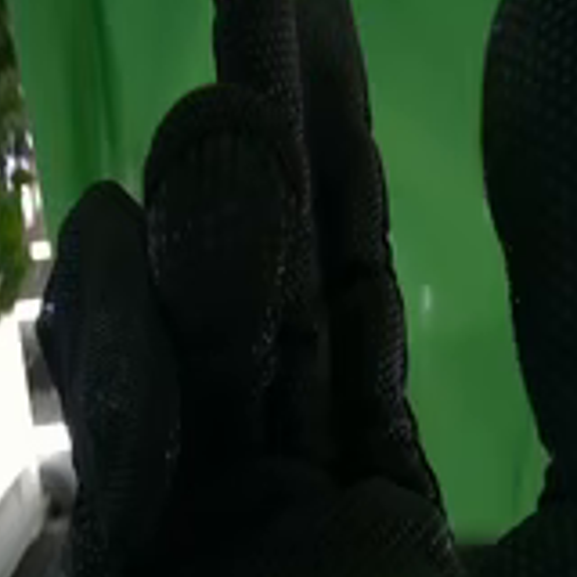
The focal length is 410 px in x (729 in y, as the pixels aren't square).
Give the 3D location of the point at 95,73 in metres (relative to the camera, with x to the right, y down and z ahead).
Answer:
(-0.599, -0.374, 1.200)

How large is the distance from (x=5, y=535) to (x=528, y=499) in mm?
3091

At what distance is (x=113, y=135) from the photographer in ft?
4.022

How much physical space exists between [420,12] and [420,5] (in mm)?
11

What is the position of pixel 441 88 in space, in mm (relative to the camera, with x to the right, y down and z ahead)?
(432, -321, 1177)

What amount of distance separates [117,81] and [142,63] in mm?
84

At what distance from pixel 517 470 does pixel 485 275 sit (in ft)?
1.235

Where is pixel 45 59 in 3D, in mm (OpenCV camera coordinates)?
(-705, -373, 1104)

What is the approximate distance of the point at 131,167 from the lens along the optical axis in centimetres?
124.3

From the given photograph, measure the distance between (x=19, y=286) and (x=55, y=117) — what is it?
1.746 m

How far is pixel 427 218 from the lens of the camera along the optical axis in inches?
48.41

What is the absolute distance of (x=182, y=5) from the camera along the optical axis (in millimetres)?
1146

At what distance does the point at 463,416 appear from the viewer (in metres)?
1.319

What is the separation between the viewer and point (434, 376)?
1.301m

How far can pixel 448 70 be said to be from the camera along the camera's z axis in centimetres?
117.1

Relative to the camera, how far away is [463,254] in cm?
125.1

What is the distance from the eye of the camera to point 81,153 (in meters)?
1.191

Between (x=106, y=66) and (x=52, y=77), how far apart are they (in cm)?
15.4
